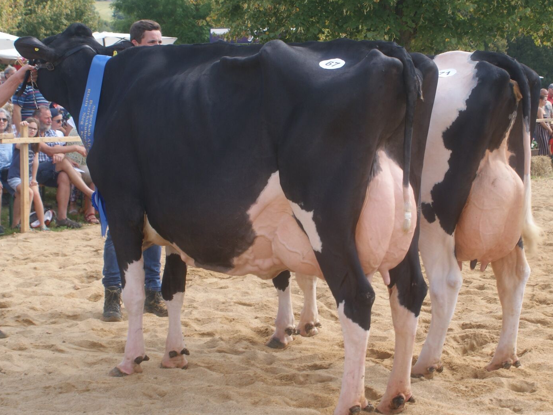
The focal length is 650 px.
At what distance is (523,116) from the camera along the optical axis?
4192 millimetres

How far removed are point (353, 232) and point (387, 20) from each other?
9.29 metres

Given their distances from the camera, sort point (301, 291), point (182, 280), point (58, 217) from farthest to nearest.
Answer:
point (58, 217) > point (301, 291) > point (182, 280)

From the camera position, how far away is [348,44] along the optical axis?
140 inches

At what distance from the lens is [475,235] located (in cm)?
421

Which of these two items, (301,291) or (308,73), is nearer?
(308,73)

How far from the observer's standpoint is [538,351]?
4.58 meters

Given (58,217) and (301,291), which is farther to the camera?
(58,217)

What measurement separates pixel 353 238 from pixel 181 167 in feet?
3.68

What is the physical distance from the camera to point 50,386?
4074mm

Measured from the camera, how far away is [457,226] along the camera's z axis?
4269 mm

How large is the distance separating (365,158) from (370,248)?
0.46 m

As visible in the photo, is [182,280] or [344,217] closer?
[344,217]

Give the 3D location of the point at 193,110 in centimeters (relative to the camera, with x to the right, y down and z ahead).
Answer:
(-48, -56, 378)

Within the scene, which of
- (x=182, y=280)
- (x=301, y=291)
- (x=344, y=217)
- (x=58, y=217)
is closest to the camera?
(x=344, y=217)

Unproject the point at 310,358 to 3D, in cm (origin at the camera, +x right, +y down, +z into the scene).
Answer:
(24, 108, 464)

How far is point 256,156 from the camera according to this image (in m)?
3.50

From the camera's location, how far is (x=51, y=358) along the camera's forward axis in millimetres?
4602

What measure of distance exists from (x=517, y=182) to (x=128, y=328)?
8.89 feet

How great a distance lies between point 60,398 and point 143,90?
194cm

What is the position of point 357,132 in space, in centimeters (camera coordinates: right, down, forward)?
(41, -37, 324)

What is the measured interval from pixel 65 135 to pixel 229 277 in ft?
16.9

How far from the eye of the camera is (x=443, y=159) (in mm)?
4076
